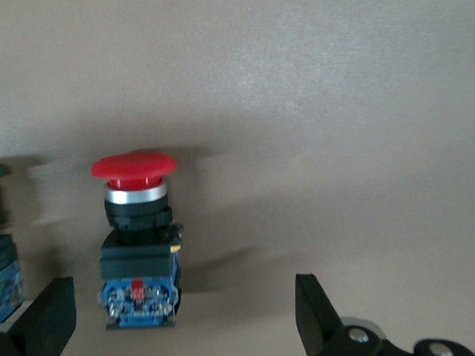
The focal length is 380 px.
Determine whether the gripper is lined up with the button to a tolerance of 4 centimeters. Yes
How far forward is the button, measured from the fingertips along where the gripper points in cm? ~1.6 centimeters
